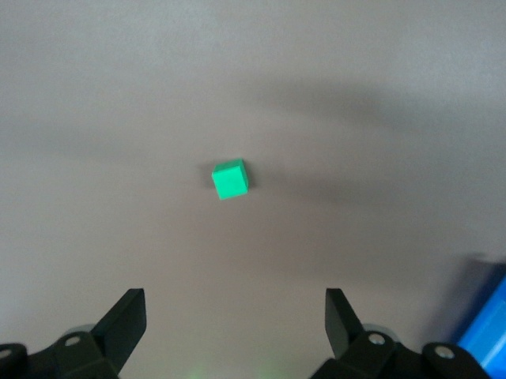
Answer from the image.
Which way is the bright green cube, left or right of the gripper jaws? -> left
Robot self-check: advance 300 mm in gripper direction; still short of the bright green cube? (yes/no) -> no
